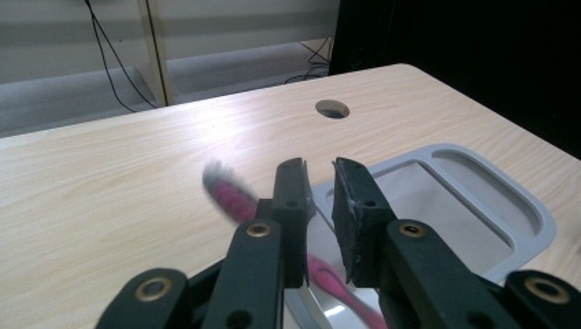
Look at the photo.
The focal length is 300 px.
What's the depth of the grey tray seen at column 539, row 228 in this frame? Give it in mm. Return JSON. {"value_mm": 151}
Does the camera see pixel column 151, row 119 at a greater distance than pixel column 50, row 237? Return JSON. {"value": true}
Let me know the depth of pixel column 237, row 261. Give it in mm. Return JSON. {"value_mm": 61}
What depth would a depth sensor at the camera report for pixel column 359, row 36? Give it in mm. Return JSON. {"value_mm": 1387}
